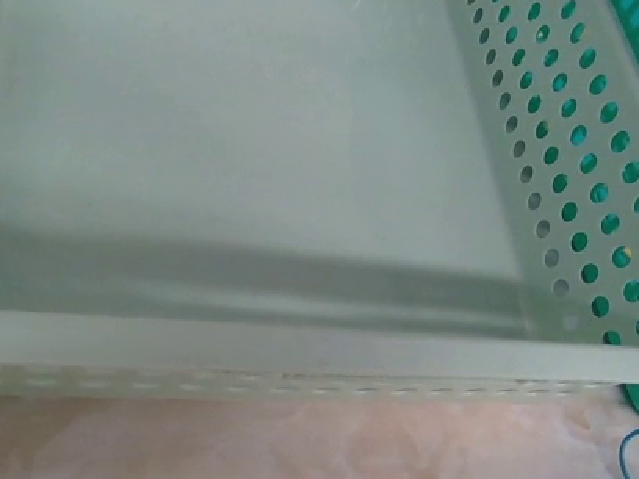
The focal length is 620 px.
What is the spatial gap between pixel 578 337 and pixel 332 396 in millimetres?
110

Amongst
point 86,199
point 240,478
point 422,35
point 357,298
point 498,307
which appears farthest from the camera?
point 422,35

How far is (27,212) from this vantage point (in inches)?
8.23

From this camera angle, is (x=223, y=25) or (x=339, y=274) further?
(x=223, y=25)

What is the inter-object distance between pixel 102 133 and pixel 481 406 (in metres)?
0.187

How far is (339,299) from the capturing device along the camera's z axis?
24.6 centimetres

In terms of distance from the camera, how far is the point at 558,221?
27.8 centimetres

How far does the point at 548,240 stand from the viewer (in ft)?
0.922

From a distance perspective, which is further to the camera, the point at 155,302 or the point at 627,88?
the point at 627,88

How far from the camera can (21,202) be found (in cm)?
21.0

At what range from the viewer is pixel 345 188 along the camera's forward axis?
27.6 centimetres

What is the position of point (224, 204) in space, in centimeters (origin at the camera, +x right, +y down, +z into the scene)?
(-3.8, -1.4, 24.6)

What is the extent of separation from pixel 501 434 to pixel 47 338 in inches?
7.65

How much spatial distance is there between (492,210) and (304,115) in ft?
0.334

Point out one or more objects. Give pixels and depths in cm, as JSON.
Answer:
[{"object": "light green basket", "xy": [245, 346], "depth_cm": 13.3}]

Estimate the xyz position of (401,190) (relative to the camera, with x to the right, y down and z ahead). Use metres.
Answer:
(0.037, -0.022, 0.289)

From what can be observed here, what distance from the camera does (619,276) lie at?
24.7 centimetres

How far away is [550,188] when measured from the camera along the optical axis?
28.5cm
